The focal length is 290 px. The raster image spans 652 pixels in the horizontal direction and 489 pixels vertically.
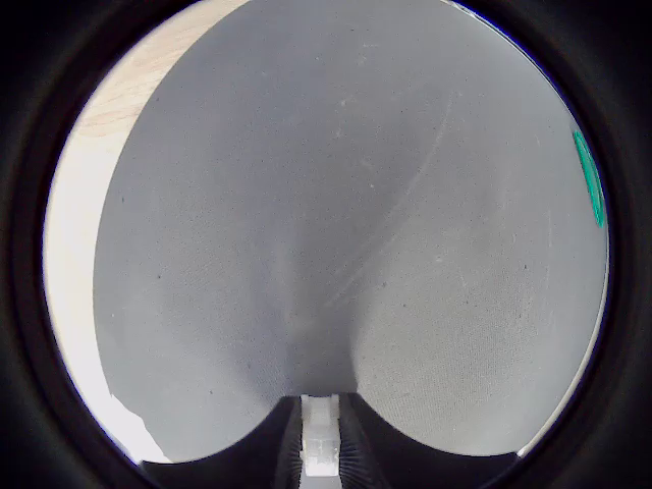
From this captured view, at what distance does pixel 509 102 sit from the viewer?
7.6 cm

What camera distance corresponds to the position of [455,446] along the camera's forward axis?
85 mm

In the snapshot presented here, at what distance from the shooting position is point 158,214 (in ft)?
0.25

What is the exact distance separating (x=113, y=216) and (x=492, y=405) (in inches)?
7.04

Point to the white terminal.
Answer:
(319, 449)

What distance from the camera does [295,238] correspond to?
0.08 meters

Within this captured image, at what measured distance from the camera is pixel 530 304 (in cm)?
8.1

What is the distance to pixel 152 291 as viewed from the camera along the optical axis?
0.251 ft

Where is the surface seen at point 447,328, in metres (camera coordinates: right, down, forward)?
(0.037, 0.024, 0.080)

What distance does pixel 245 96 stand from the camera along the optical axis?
0.242 ft

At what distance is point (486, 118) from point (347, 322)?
0.09 m

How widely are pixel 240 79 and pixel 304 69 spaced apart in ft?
0.07

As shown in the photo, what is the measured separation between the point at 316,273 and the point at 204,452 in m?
0.11

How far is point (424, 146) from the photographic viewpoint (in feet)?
0.25

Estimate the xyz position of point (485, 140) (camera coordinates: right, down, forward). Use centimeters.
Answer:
(5.5, -4.0, 7.7)
